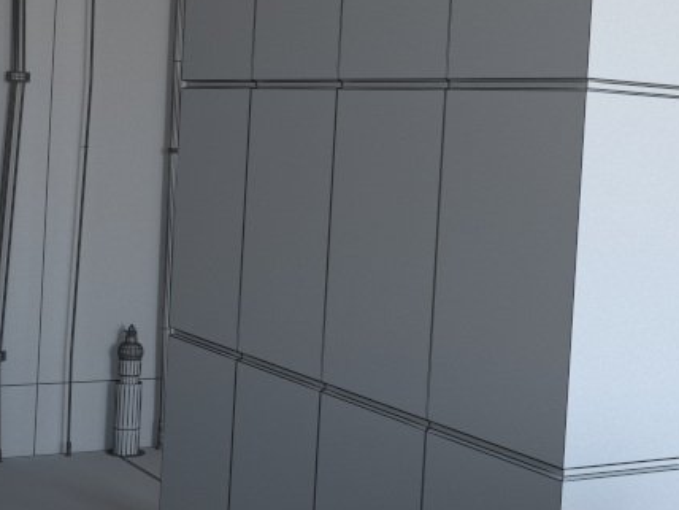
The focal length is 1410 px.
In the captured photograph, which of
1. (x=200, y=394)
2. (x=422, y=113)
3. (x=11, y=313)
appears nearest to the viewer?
(x=422, y=113)

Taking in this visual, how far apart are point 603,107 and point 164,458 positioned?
2347 millimetres

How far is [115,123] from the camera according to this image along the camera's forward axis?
20.4ft

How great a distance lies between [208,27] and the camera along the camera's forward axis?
14.7 feet

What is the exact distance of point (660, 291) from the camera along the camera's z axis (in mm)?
3070

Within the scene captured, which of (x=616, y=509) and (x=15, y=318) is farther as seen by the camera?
(x=15, y=318)

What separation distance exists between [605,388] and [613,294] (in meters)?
0.20

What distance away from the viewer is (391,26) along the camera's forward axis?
3.55 m

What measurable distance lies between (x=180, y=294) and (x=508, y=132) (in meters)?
1.80

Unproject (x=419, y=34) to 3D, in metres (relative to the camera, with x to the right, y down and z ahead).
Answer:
(0.20, -0.54, 3.44)

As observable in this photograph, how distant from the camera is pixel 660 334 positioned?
3.08 m

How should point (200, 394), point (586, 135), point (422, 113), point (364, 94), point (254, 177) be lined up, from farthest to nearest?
point (200, 394) > point (254, 177) > point (364, 94) > point (422, 113) > point (586, 135)

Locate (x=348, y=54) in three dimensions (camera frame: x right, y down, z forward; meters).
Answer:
(0.02, -0.53, 3.73)

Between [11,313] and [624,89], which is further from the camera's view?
[11,313]

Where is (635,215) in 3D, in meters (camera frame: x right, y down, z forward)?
(0.64, -0.09, 3.01)

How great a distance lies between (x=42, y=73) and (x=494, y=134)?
3.32m

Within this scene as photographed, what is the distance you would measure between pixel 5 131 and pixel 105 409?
52.0 inches

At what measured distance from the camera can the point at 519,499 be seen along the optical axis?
3.10 meters

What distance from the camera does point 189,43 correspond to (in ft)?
15.0

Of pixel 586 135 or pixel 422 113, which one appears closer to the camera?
pixel 586 135

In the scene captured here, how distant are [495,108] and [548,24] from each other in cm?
25

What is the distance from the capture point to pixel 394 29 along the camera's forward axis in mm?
3534

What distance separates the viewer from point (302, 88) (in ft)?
13.0
